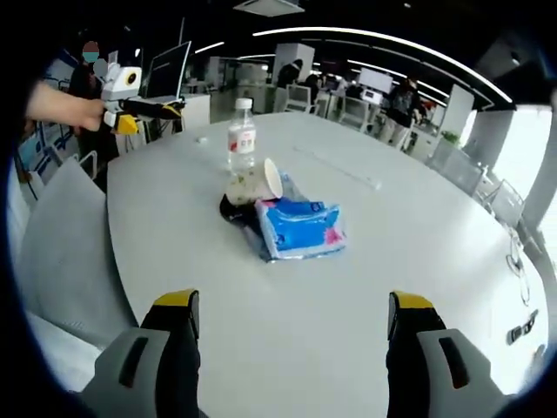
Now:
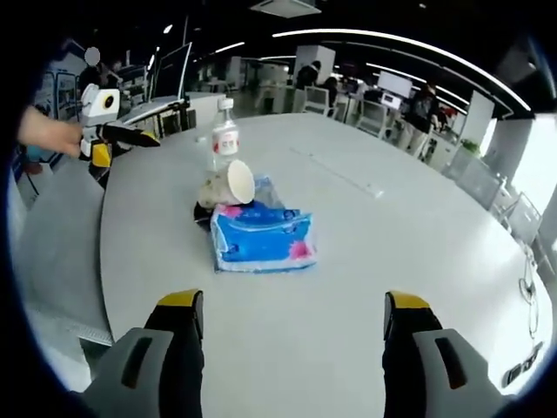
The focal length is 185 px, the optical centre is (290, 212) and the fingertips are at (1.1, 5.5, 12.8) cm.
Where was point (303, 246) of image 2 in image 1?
[333, 232]
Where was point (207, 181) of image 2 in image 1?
[239, 178]
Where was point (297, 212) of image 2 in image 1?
[321, 204]
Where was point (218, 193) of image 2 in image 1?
[252, 189]
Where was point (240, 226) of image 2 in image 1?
[286, 218]
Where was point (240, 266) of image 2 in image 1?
[289, 254]
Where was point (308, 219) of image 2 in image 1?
[337, 209]
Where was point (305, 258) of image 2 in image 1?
[337, 242]
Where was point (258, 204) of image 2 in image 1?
[284, 198]
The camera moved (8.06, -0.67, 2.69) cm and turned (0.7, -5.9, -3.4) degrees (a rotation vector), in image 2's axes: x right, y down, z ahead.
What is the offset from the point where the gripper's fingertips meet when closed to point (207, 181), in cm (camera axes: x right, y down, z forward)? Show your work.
Match in image 1: (239, 178)
Lens distortion: too large to triangulate
Estimated depth: about 26.7 cm
Right of the camera: about -13.1 cm
Down from the camera: about -4.9 cm
From the fingertips = (right, down, depth) - fingertips = (-13.1, -4.9, 26.7) - (1.1, 5.5, 12.8) = (-14.2, -10.4, 13.9) cm
Between the fingers? no
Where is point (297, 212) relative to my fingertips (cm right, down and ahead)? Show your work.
Match in image 1: (321, 204)
Lens distortion: small
With the camera's turn undone = (321, 204) rotated by (-0.7, 5.9, 3.4) degrees = (341, 209)
Parallax in x = 341 - 297 = 44 px
Pixels from centre = 341 - 290 = 51 px
Depth = (focal length * move right - pixels from centre * move ahead) / parallax = (185 * 8.06 - 51 * 2.69) / 44 = (1491.1 - 137.19) / 44 = 1353.91 / 44 = 30.8 cm
Right of the camera = (x - centre x) * depth / focal length = (297 - 290) * 30.8 / 185 = 1.2 cm
Down from the camera = (y - centre y) * depth / focal length = (212 - 212) * 30.8 / 185 = 0.0 cm
From the fingertips = (right, down, depth) - fingertips = (1.2, 0.0, 30.8) - (1.1, 5.5, 12.8) = (0.1, -5.5, 18.0) cm
Between the fingers? no
